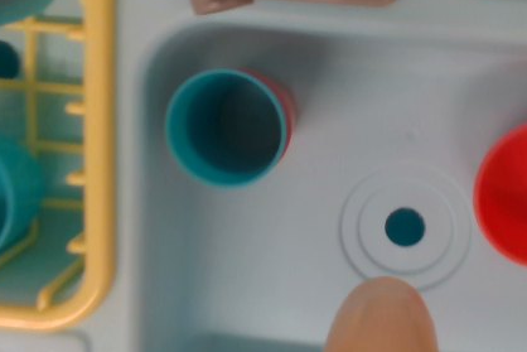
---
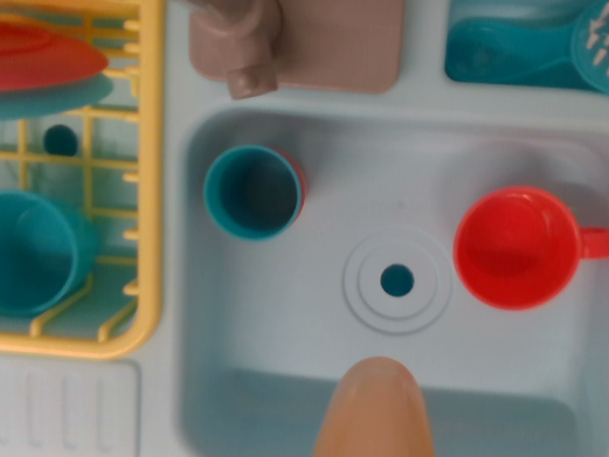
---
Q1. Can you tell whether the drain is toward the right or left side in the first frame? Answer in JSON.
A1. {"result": "right"}

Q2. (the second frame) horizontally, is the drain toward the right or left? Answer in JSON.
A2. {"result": "right"}

